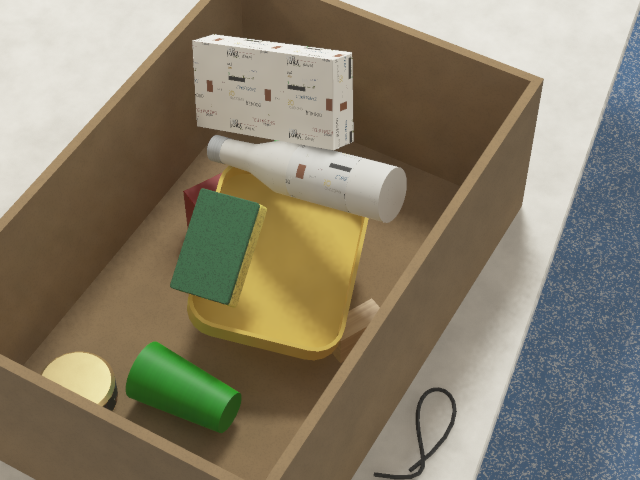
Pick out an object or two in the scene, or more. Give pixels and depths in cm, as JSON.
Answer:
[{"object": "sponge", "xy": [218, 247], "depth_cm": 149.9}]

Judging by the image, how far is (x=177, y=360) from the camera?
1528mm

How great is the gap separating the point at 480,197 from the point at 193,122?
40.5 cm

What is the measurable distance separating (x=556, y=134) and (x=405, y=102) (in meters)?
0.233

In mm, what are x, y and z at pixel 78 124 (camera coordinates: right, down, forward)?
(-311, -149, 1829)

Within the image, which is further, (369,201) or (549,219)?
(549,219)

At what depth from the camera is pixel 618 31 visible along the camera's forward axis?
6.351ft

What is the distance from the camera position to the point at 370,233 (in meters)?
1.713

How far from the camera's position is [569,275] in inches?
103.75

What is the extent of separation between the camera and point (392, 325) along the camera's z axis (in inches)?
55.29

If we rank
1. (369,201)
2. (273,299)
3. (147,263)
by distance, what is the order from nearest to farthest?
(369,201), (273,299), (147,263)

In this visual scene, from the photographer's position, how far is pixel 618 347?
99.81 inches

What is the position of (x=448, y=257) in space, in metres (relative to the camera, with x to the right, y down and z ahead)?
(0.136, 0.019, 1.503)

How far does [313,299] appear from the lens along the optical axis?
1.576 metres

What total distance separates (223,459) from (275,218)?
279mm

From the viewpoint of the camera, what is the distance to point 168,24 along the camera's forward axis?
1.945m

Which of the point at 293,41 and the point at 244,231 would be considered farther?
the point at 293,41

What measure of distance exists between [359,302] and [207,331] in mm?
204
